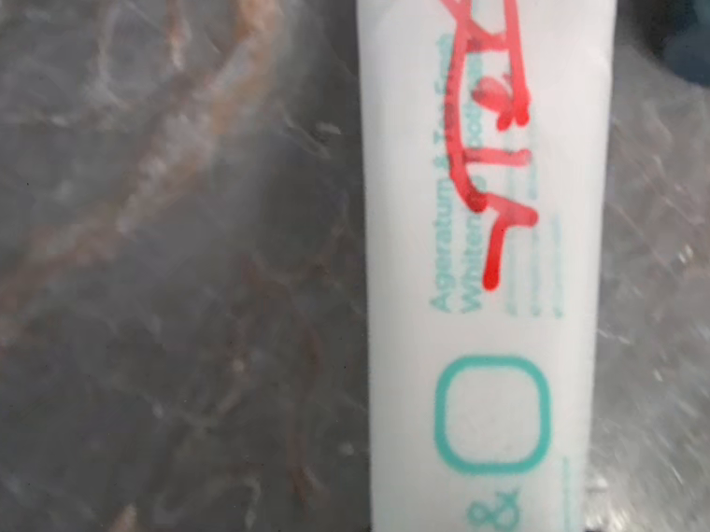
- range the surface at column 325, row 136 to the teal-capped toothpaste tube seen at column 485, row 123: 4.0 centimetres
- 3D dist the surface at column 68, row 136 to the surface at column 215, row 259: 3.1 centimetres
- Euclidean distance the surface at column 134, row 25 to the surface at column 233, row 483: 7.9 centimetres
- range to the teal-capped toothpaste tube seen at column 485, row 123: 8.9 centimetres
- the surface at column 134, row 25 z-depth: 11.9 centimetres
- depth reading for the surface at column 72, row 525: 11.8 centimetres
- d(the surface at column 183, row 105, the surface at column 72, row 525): 7.0 centimetres
